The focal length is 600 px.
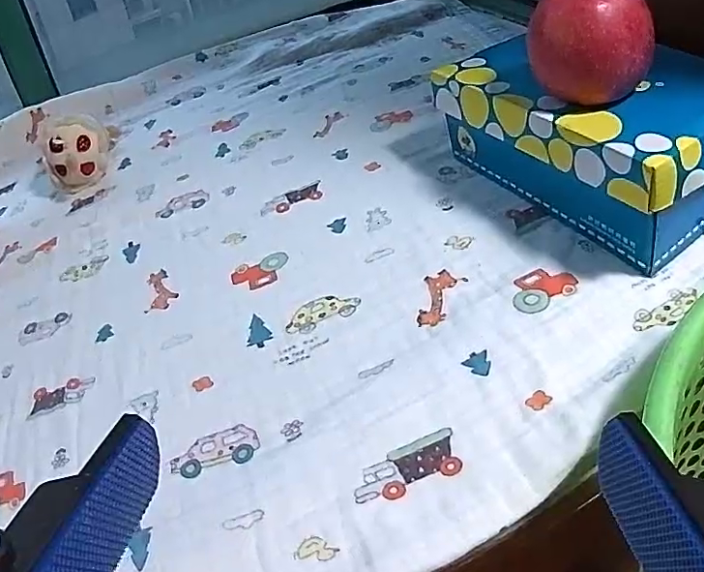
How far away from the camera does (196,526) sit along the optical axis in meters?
0.290

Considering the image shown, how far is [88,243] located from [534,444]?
0.439 m

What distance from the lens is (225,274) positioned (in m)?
0.451

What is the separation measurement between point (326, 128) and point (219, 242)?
187mm

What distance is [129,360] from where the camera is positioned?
40.1 centimetres

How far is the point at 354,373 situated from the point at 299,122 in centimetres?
35.6

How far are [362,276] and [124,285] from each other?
20.4 cm

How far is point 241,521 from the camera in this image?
287mm

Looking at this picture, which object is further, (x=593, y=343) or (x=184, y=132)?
(x=184, y=132)

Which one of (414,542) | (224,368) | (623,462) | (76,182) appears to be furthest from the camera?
(76,182)

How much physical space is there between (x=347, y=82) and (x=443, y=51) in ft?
0.425

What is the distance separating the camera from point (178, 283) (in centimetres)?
45.6

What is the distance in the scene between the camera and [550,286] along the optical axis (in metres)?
0.357

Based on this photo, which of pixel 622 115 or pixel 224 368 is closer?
pixel 622 115

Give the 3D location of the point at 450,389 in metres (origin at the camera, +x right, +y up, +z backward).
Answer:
(0.054, -0.057, -0.321)

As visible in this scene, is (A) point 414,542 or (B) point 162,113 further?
(B) point 162,113

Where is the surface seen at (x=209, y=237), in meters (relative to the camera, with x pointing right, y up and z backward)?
(-0.120, 0.040, -0.491)

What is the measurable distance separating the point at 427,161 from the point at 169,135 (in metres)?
0.335

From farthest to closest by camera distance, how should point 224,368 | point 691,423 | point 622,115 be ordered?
point 224,368 > point 622,115 > point 691,423

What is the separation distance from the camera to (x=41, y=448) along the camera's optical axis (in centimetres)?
35.3

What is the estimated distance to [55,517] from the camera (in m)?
0.080

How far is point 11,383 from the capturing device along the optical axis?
40.7 centimetres

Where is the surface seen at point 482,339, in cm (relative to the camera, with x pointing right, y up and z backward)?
(7.6, -3.1, -34.2)
